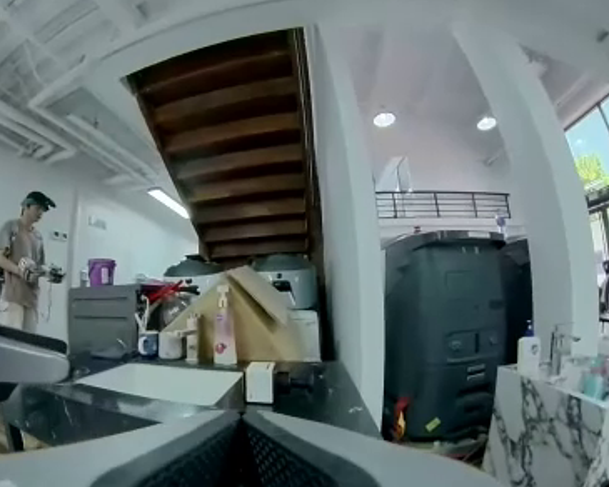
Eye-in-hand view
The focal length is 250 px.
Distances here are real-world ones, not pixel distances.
**Question:** Now find how far the point at (x=149, y=232) is from the point at (x=114, y=130). Tell me briefly.
**Answer:** About 1.90 m, straight-line.

**Question:** How far into the scene is the point at (x=231, y=220), counting from the camera? Answer in a sentence.
**Answer:** I'd estimate 2.55 m.

**Question:** What's the 3D distance the point at (x=301, y=239) to the point at (x=231, y=220)? Tell me briefly.
**Answer:** Somewhere around 0.79 m.

